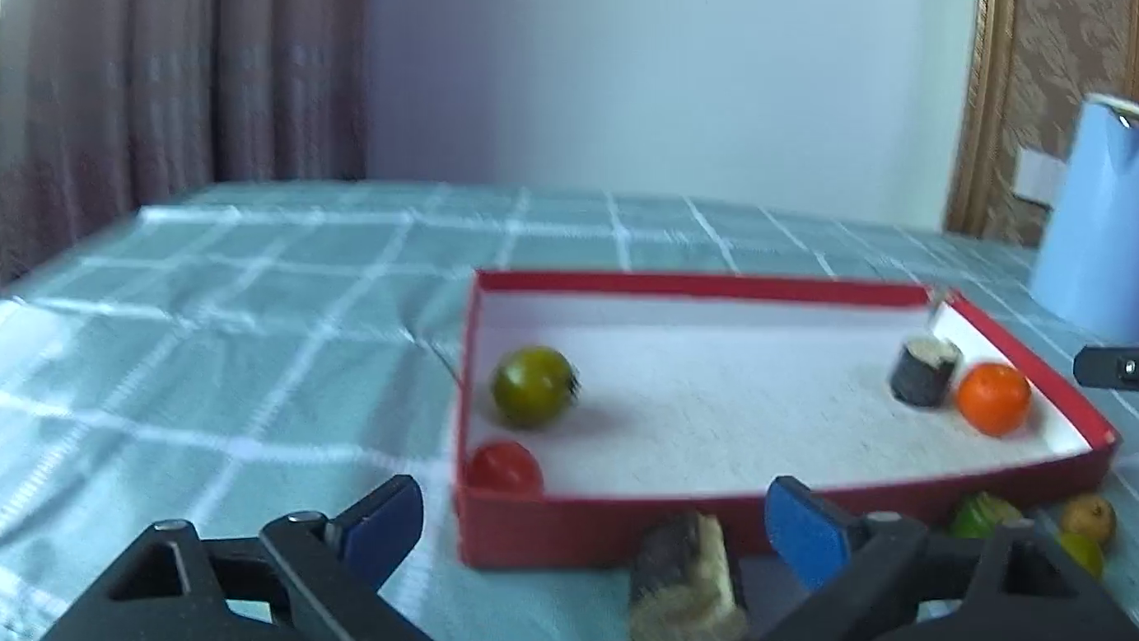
Q: Give the 3D distance separating the checked cloth located at column 202, row 323 and the olive-green ball located at column 533, row 385. Report lengths in inches. Digits only.
A: 8.6
Q: Check whether the olive-green ball located at column 533, row 385 measures more than 2.6 inches from side to side. (yes/no)
A: no
Q: distance from camera to the rough brown chunk located at column 683, row 584 (inches)? Digits only.
A: 6.1
